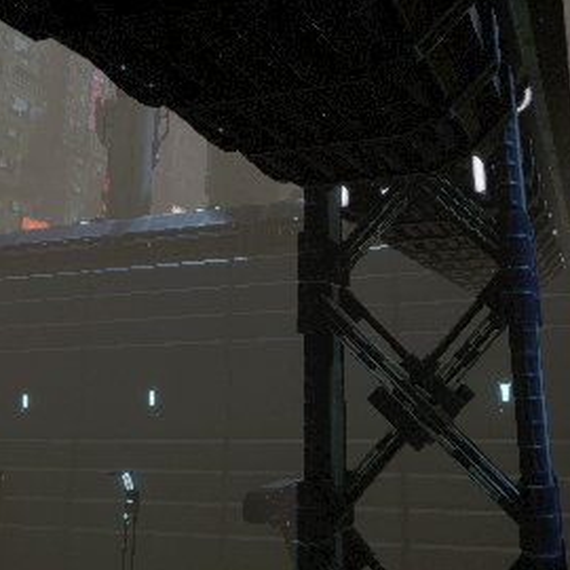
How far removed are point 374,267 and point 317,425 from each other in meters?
14.1

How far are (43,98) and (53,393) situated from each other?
4885cm

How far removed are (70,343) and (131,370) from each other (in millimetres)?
2816

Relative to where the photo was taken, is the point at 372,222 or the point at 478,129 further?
the point at 372,222

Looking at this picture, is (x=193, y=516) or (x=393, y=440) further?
(x=193, y=516)

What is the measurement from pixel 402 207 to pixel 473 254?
191 inches

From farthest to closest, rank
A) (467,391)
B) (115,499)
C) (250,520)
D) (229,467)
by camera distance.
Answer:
(115,499), (229,467), (250,520), (467,391)

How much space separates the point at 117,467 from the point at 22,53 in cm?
5274

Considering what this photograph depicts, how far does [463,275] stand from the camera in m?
17.1

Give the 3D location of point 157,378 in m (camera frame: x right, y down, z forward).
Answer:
(-4.31, 3.08, 25.49)

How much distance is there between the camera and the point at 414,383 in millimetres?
8210

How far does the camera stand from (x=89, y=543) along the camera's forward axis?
2556 cm

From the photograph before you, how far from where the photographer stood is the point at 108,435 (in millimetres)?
26315

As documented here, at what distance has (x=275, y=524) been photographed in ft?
66.4

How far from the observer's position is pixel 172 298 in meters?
25.4

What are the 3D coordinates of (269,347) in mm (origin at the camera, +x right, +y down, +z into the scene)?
(-384, 1920, 23567)

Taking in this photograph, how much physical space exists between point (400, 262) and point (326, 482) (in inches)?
556

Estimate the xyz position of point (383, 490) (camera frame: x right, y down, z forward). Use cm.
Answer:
(310, 600, 2144)

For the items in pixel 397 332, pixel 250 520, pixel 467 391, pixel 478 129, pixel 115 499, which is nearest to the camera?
pixel 478 129

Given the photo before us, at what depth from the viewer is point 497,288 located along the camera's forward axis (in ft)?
25.8

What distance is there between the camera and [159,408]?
25.3 m

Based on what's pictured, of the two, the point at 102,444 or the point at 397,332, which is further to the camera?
the point at 102,444

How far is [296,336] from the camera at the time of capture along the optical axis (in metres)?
23.4
